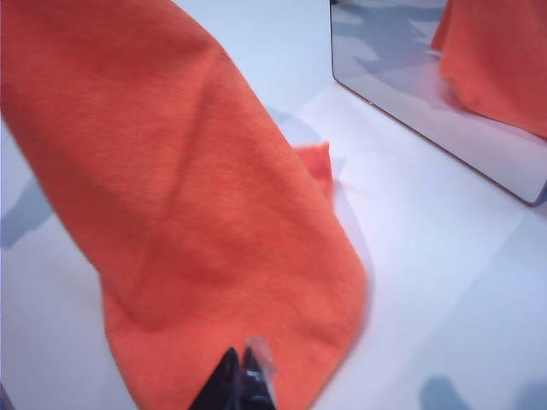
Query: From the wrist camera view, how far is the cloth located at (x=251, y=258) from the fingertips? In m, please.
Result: 0.177 m
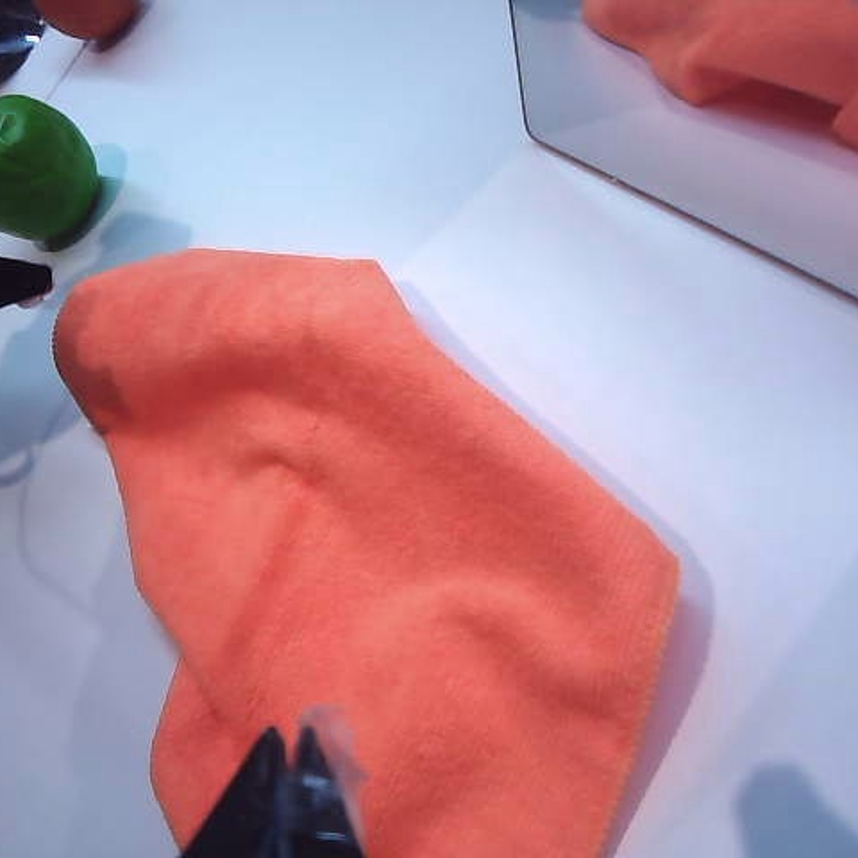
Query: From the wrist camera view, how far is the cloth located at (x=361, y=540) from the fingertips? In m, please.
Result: 0.189 m
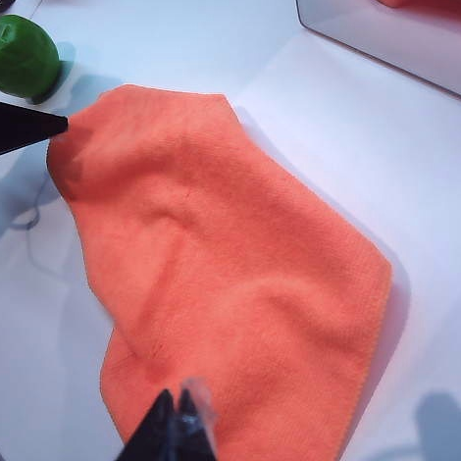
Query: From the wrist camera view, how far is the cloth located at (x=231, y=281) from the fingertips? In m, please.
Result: 0.173 m
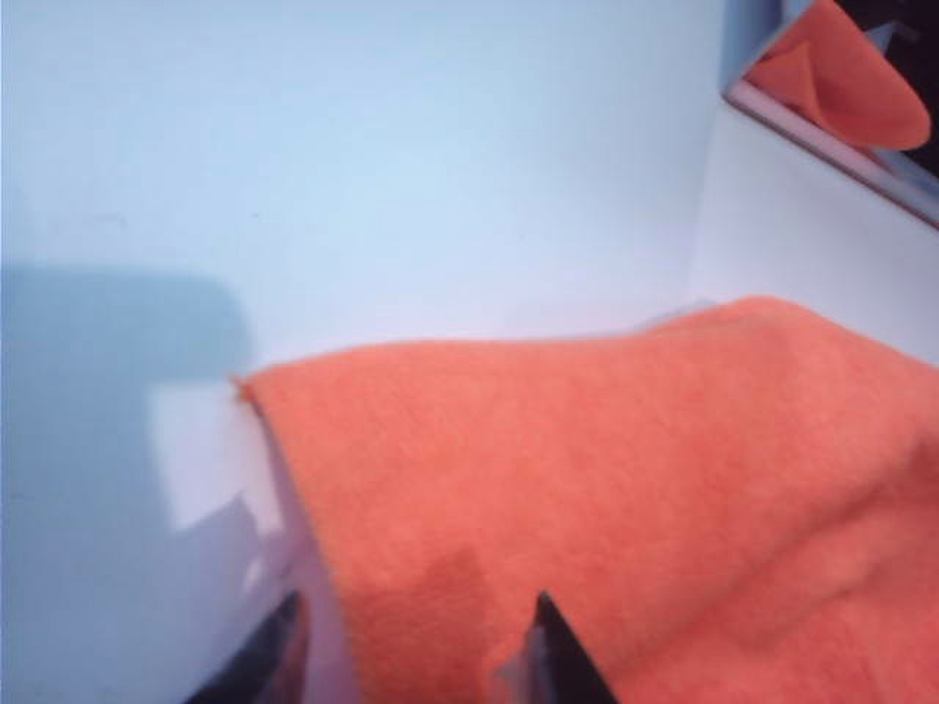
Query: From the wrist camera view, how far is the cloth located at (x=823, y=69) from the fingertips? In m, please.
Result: 0.234 m
